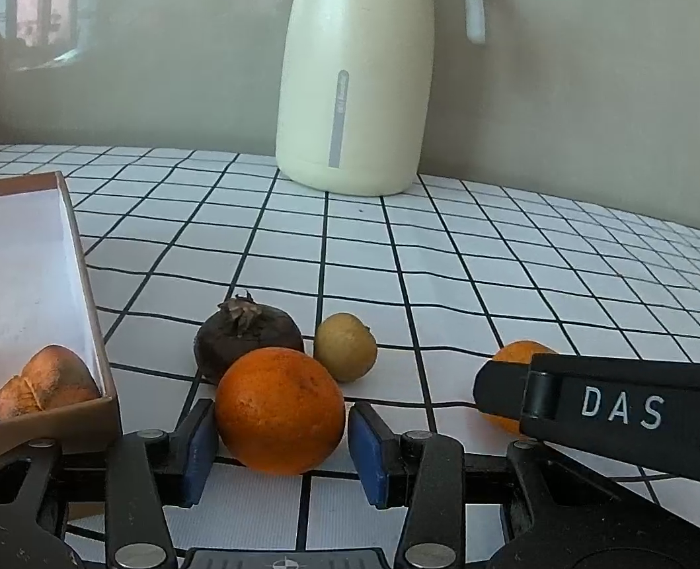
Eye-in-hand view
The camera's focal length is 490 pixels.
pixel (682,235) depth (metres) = 0.498
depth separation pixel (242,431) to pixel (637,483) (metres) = 0.040
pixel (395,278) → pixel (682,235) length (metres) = 0.435
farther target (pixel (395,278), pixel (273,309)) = pixel (395,278)
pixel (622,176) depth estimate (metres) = 0.546
